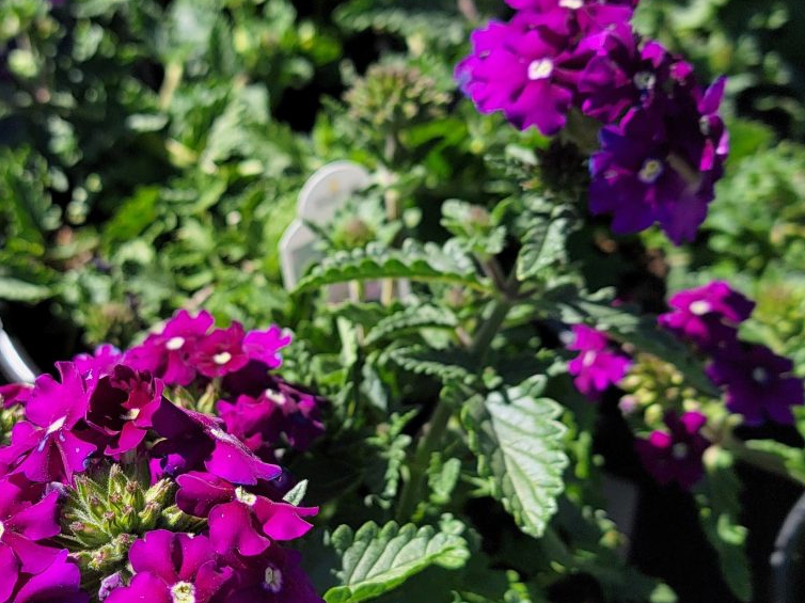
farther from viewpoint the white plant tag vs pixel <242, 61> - Pixel <242, 61>.
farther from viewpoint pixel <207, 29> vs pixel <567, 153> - Pixel <207, 29>.
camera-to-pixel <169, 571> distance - 7.2in.
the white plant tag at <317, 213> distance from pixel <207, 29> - 4.1in.
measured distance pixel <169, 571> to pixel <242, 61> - 7.8in.
